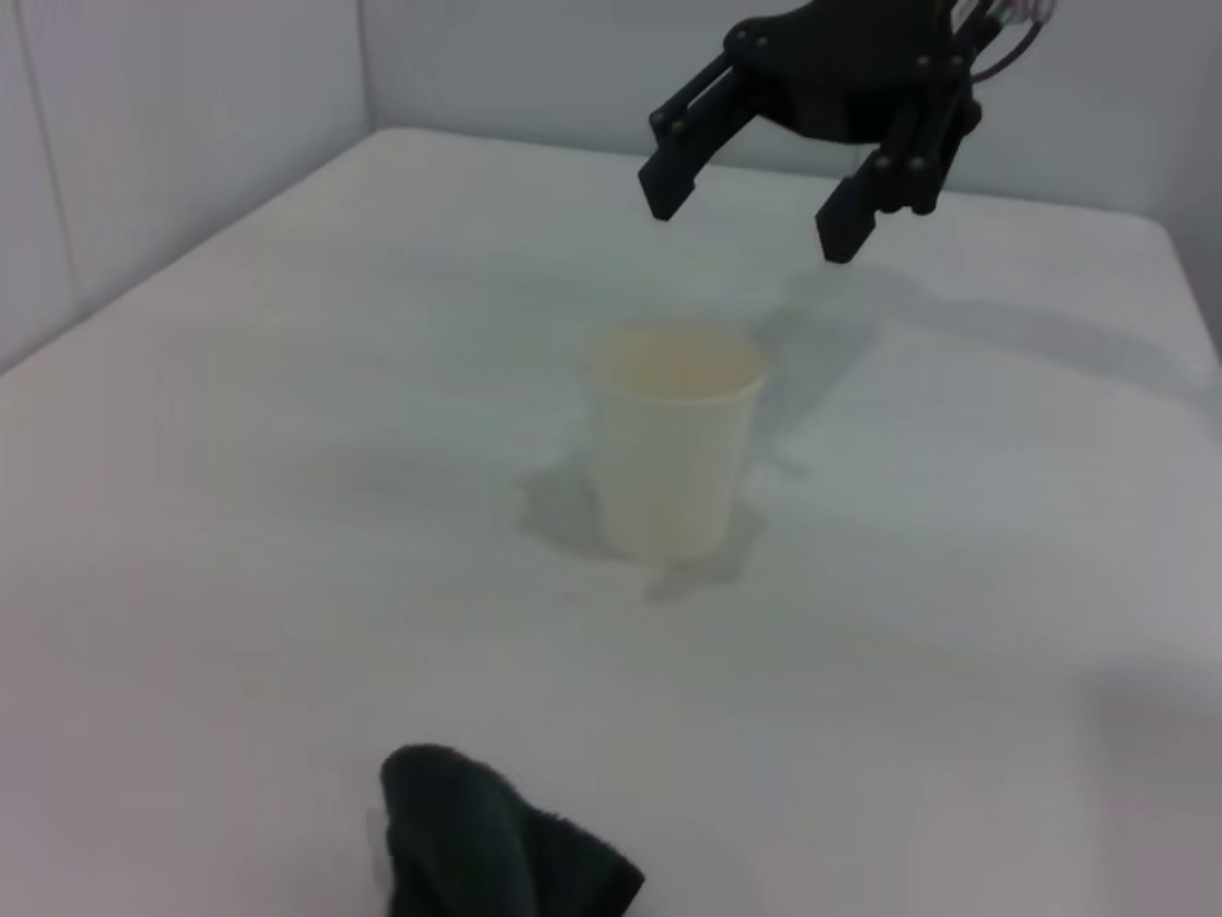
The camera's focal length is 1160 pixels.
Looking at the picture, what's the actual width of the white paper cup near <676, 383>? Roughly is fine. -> 0.06 metres
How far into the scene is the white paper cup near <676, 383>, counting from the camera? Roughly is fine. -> 0.47 metres
